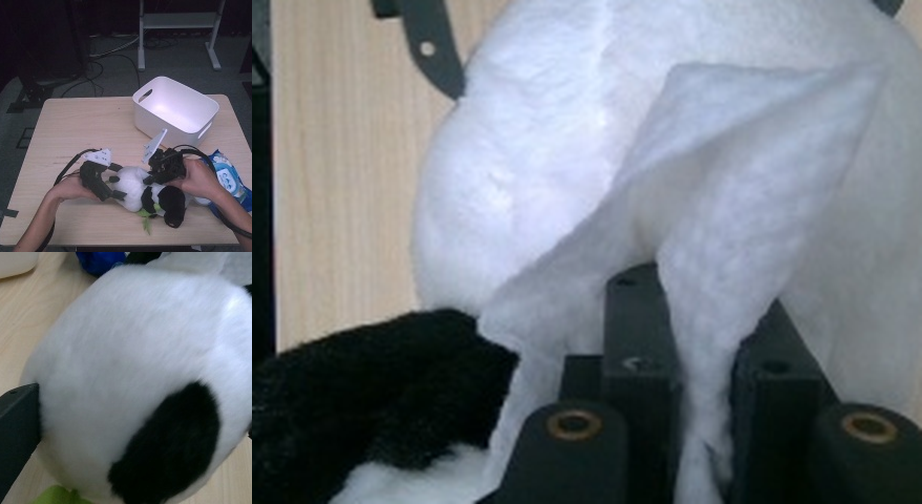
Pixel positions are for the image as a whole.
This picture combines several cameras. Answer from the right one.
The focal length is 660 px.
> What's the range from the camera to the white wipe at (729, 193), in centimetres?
Around 8 centimetres.
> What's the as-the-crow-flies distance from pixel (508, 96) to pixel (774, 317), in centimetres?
Around 6 centimetres.
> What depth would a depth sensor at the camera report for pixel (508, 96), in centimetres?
Around 12 centimetres.
